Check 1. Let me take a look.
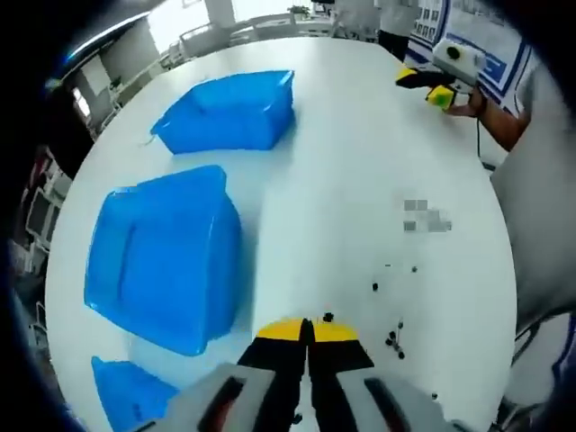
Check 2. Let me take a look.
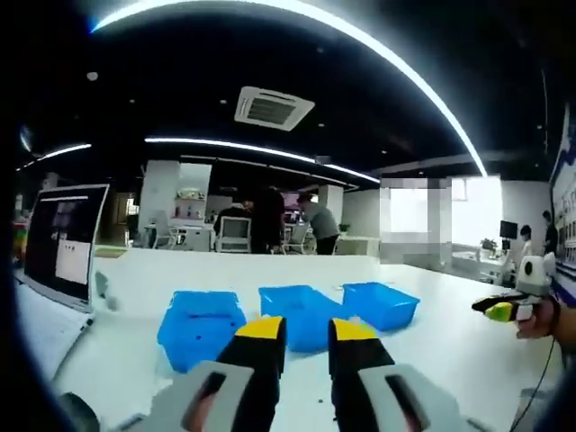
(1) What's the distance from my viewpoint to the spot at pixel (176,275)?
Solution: ~0.502m.
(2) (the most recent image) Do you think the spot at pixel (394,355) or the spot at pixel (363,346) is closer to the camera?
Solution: The spot at pixel (363,346).
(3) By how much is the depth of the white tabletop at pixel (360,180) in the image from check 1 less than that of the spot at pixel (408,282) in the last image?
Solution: 0.512m.
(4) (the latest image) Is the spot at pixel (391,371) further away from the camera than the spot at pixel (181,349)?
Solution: No.
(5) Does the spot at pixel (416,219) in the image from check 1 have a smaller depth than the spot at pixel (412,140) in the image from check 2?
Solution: Yes.
